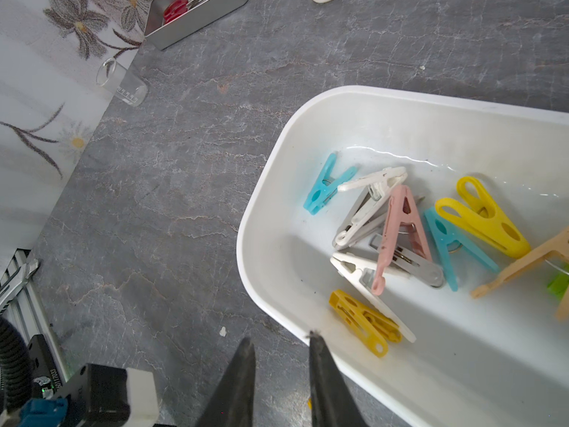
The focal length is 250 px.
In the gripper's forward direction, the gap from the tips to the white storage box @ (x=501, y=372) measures 3.7 centimetres.
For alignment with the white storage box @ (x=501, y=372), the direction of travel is right.
